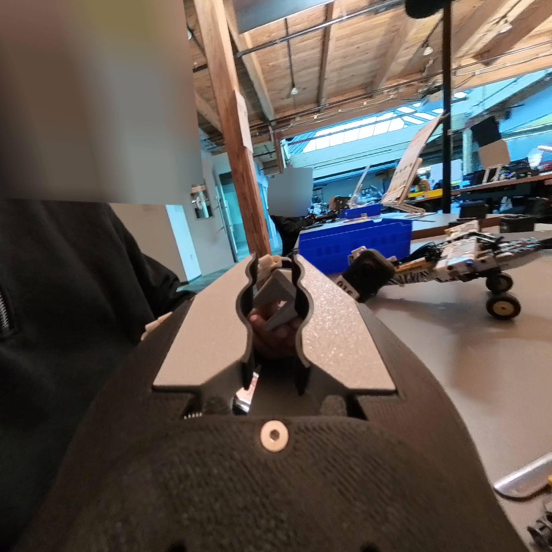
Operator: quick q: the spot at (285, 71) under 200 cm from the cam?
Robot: Nope.
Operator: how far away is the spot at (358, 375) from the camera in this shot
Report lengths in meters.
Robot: 0.066
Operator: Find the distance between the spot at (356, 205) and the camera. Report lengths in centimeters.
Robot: 217.3
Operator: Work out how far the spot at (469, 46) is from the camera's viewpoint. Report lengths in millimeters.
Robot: 4272
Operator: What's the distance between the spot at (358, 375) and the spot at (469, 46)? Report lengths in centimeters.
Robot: 696.1
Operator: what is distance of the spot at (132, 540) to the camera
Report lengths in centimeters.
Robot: 3.7
